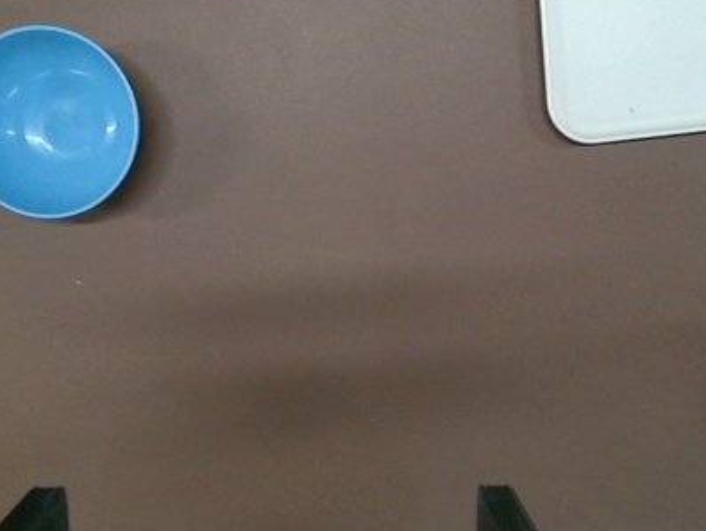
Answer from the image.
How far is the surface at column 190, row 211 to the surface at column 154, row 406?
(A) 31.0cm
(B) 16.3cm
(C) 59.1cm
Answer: (B)
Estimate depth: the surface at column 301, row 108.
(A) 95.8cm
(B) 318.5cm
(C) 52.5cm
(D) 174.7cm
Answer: (C)
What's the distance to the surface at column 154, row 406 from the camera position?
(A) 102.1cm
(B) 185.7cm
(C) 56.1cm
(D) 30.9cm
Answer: (C)
